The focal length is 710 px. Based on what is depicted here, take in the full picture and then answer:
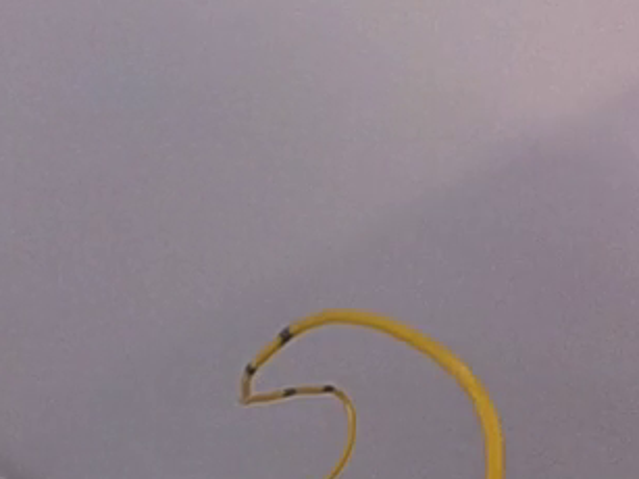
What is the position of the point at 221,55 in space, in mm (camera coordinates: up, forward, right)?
(129, 484, -68)

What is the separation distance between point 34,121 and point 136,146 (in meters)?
0.109

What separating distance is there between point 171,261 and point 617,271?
1.078 ft

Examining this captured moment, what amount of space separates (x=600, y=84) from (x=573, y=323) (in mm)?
155

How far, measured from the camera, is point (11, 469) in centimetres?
71.4

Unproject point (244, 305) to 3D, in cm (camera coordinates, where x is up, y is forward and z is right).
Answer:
(-5.0, 53.4, -5.7)

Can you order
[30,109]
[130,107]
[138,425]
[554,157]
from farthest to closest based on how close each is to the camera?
1. [138,425]
2. [30,109]
3. [130,107]
4. [554,157]

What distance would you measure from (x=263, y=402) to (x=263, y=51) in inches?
10.63

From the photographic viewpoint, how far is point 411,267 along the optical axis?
1.561ft

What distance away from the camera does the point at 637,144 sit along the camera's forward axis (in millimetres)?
399

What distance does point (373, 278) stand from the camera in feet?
1.601

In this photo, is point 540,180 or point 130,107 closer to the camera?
point 540,180

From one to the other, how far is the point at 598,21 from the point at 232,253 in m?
0.303

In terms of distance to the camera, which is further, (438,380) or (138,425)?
(138,425)

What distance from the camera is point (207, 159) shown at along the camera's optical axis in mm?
511

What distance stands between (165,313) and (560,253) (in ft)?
1.022

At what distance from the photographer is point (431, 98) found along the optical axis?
0.439 m

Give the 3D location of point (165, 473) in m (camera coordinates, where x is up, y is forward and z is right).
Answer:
(-0.215, 0.618, -0.140)

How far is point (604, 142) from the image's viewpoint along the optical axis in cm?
40.7

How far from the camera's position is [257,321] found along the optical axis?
0.533 m

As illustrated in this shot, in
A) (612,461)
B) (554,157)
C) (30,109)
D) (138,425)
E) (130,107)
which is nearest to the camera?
(554,157)

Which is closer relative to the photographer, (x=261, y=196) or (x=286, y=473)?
(x=261, y=196)

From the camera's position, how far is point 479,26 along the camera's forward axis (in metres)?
0.416
